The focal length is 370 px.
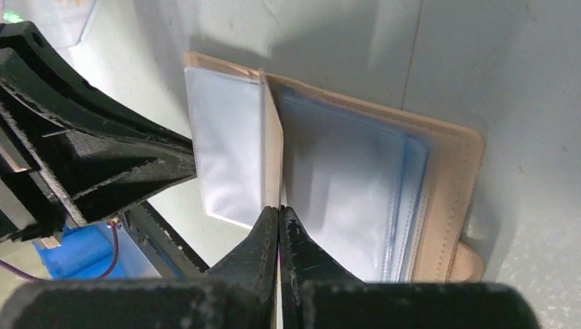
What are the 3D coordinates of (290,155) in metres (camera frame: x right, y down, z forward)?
(0.000, -0.004, 0.175)

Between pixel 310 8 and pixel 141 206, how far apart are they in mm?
359

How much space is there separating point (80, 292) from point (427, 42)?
107 millimetres

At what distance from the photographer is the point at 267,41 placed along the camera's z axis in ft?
0.519

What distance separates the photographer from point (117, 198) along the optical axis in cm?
21.8

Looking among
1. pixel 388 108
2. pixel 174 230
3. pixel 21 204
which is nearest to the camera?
pixel 388 108

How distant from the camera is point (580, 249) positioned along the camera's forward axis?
0.332 ft

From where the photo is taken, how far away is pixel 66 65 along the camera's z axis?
0.646 feet

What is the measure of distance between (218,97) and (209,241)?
163 millimetres

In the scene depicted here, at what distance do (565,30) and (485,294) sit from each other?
0.261ft

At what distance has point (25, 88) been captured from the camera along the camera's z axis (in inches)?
6.13

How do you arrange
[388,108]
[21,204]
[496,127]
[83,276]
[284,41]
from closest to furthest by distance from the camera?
1. [496,127]
2. [388,108]
3. [284,41]
4. [21,204]
5. [83,276]

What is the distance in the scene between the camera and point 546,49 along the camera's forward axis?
8.9 centimetres

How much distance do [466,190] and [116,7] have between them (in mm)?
254

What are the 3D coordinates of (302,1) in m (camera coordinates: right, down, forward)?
(0.004, -0.060, 0.136)

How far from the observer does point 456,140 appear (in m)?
0.114

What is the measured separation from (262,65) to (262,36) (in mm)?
13

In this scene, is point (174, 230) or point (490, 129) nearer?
point (490, 129)

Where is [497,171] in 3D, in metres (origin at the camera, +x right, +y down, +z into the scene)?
(0.060, 0.002, 0.109)

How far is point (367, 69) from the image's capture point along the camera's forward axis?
128 mm

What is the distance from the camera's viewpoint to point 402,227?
0.461ft

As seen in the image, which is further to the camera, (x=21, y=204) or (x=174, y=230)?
(x=174, y=230)

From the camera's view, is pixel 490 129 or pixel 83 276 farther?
pixel 83 276
